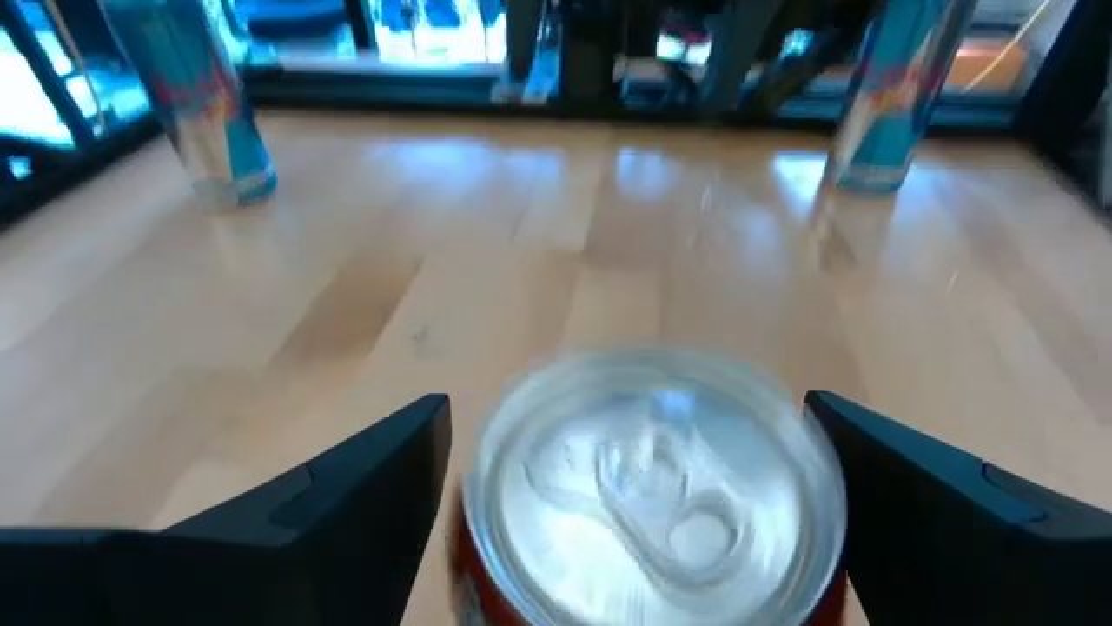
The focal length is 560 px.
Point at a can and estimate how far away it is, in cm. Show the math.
Location: (164, 32)
Edges: (156, 112), (235, 71)
Apparent size = √((235 - 156)² + (112 - 71)²) = 89 px
True size ≈ 5.3 cm
Depth = focal length × true size / apparent size = 560 × 5.3 / 89 = 33.3 cm
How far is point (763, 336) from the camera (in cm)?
28.3
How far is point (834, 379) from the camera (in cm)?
25.9
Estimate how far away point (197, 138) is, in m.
0.354
